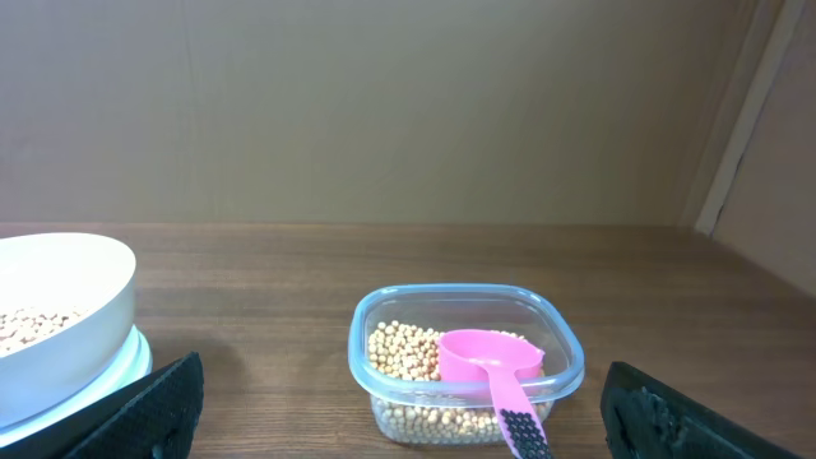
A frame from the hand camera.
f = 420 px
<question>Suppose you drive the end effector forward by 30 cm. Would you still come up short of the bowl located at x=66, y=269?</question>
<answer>no</answer>
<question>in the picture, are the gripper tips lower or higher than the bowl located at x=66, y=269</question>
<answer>lower</answer>
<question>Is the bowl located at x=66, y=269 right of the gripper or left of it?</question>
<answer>left</answer>
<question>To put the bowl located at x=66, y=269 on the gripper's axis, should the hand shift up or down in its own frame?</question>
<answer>down</answer>
